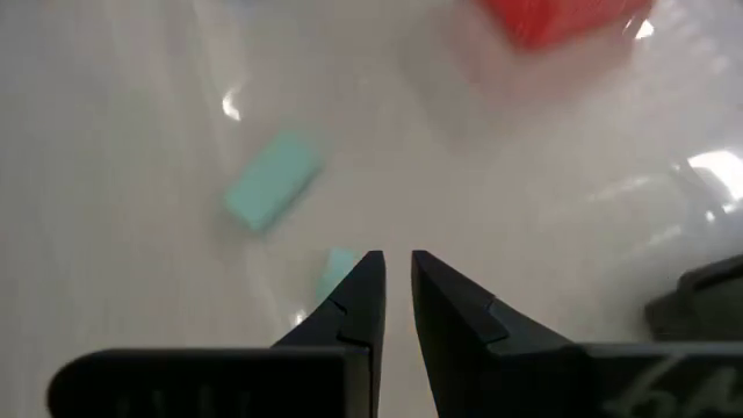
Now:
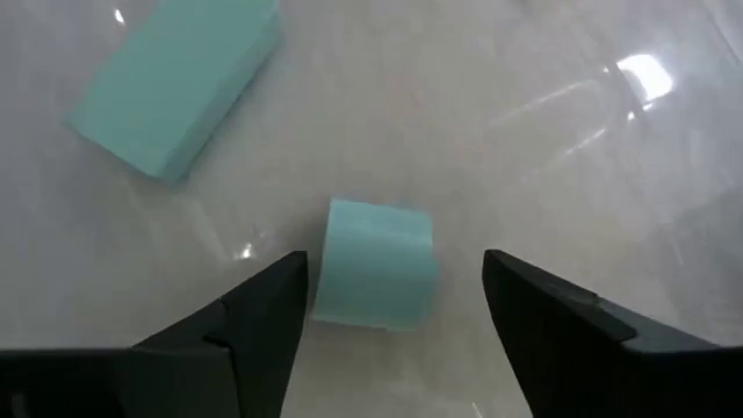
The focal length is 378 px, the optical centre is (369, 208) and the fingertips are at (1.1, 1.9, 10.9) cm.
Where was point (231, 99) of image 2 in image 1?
[293, 194]
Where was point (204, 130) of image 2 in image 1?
[280, 207]
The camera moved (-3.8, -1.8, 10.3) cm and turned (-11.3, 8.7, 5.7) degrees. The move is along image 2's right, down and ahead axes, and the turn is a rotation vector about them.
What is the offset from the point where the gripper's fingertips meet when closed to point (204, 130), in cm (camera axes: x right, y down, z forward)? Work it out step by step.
In image 1: (280, 207)
Lens distortion: small, but the point shifts too little to triangulate reliably
Depth by eye: about 11.1 cm
Right of the camera = (x - centre x) * depth / focal length = (204 - 369) * 11.1 / 378 = -4.8 cm
Down from the camera = (y - centre y) * depth / focal length = (130 - 208) * 11.1 / 378 = -2.3 cm
From the fingertips = (right, down, depth) - fingertips = (-4.8, -2.3, 11.1) - (1.1, 1.9, 10.9) = (-5.9, -4.2, 0.2) cm
Between the fingers? no
